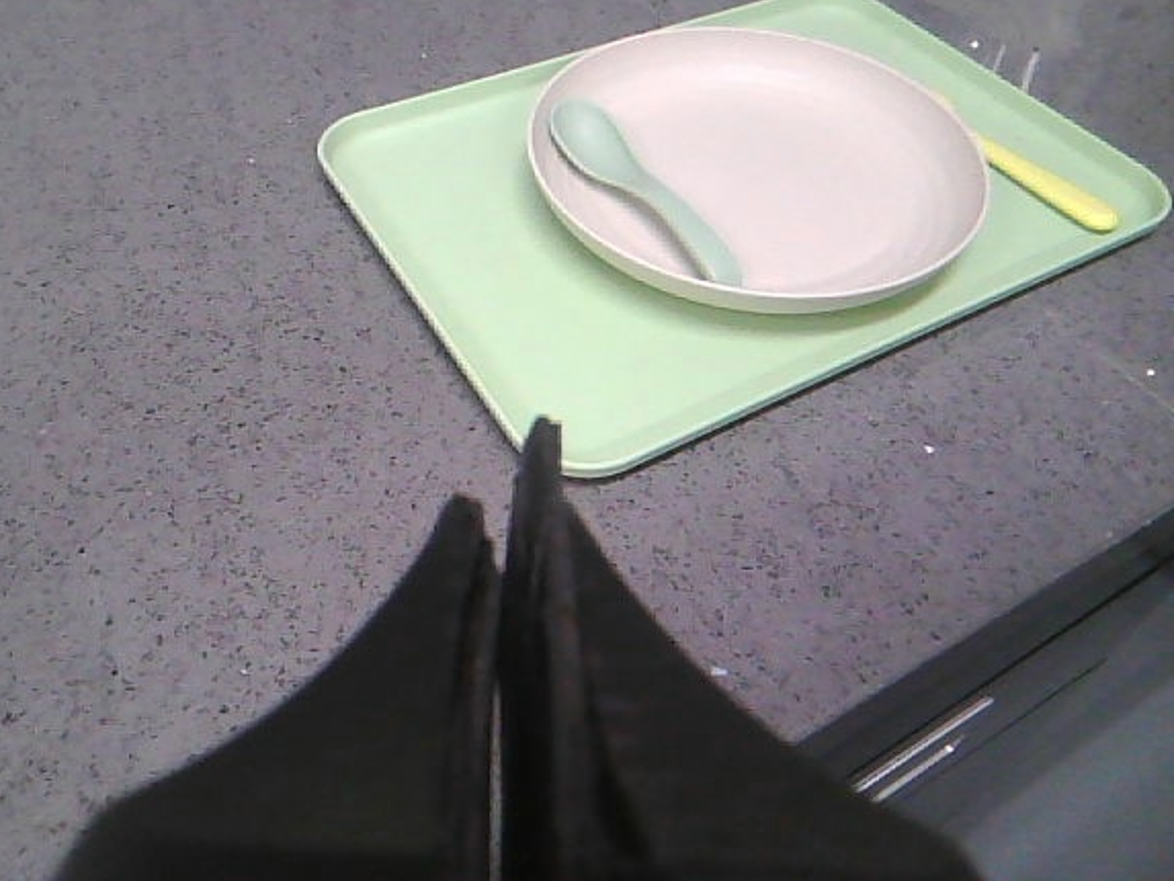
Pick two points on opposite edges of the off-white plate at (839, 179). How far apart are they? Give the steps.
Real size ≈ 22.1 cm
Opposite edges: (529, 135), (987, 206)
Size in pixels = sqrt((987 - 529)^2 + (206 - 135)^2) = 463 px
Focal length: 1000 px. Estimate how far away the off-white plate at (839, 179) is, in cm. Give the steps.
Depth = focal length * real size / size in pixels = 1000 * 22.1 / 463 = 47.7 cm
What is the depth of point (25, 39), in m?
0.617
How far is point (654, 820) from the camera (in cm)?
6.1
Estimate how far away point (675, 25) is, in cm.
63.0
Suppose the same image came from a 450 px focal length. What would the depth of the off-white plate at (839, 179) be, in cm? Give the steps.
Depth = focal length * real size / size in pixels = 450 * 22.1 / 463 = 21.5 cm
